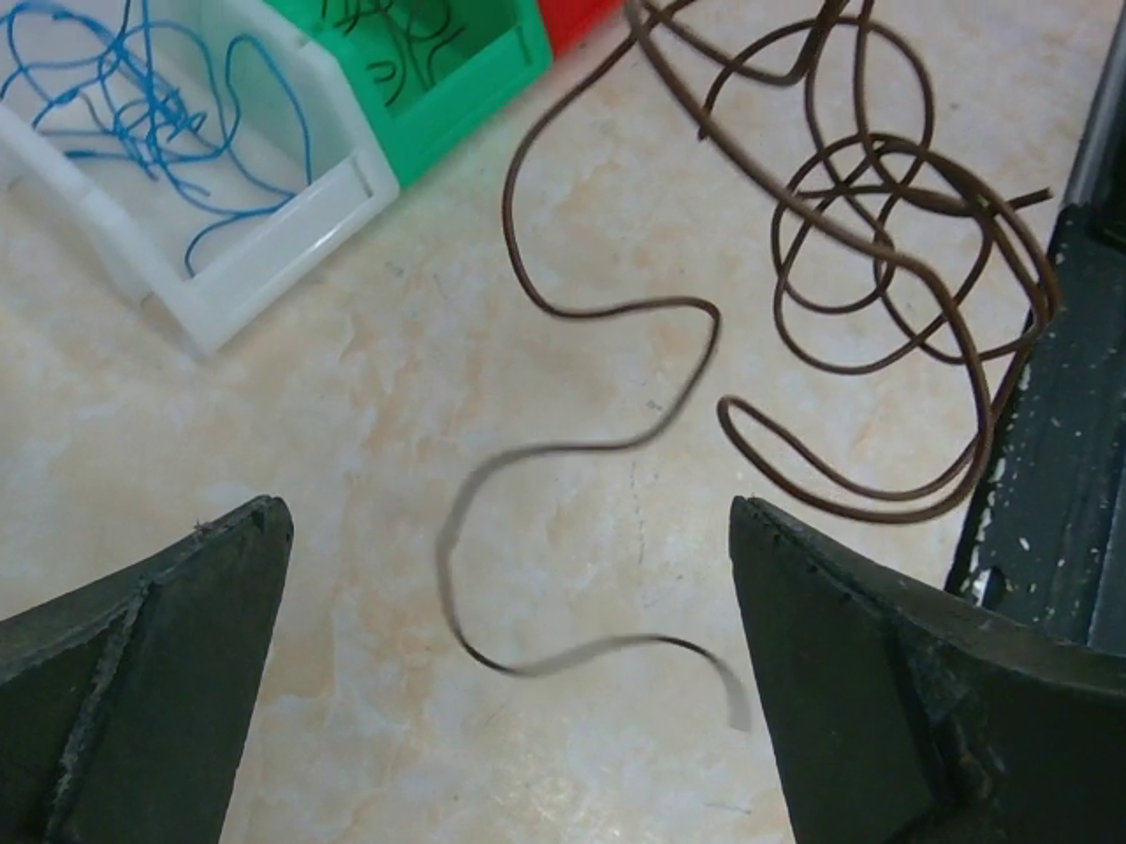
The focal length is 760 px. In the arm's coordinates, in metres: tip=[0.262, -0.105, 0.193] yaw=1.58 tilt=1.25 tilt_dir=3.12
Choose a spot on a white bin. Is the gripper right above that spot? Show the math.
White bin: pixel (342, 201)
Going straight down, the gripper lands at: (467, 631)
Gap right in the image ≈ -0.062 m
Gap up in the image ≈ 0.184 m
Image right, in the arm's axes = (cos(yaw), sin(yaw)) = (cos(1.58), sin(1.58)) = (-0.009, 1.000)
Image up, in the arm's axes = (-sin(yaw), cos(yaw)) = (-1.000, -0.009)
Move = gap right × image right + gap up × image up = -0.062 × (-0.009, 1.000) + 0.184 × (-1.000, -0.009) = (-0.183, -0.064) m
Goal = tip + move = (0.262, -0.105) + (-0.183, -0.064) = (0.079, -0.169) m
Length of the move = √((-0.183)² + (-0.064)²) = 0.194 m
Lined up (within 0.02 m)? 0.194 ≥ 0.02, so no
